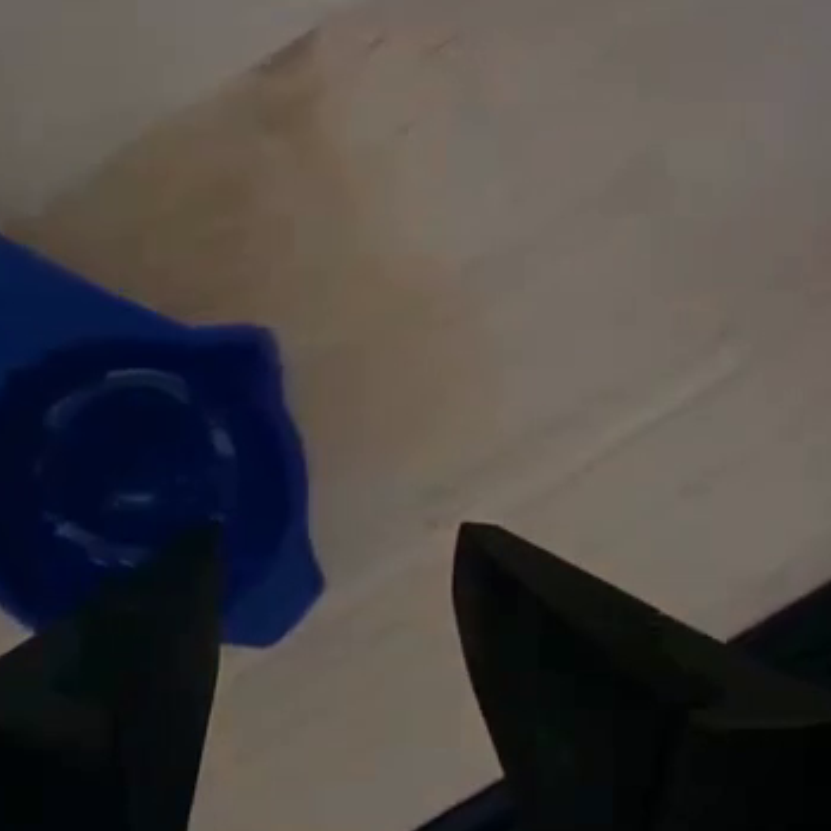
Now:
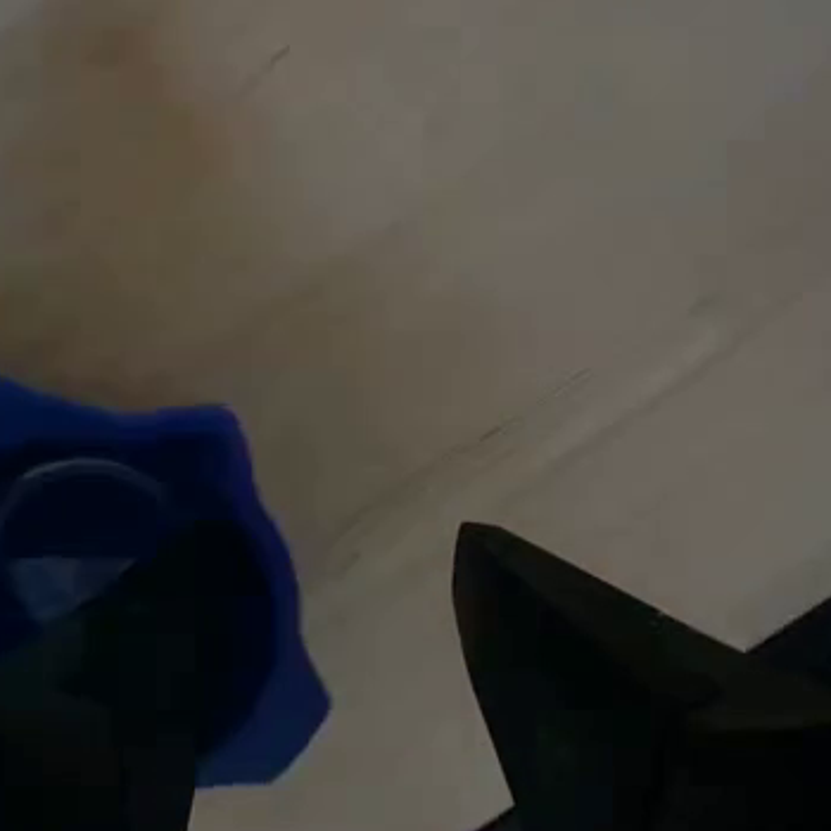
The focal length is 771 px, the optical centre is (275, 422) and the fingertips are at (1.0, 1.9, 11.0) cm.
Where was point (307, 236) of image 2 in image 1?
[399, 264]
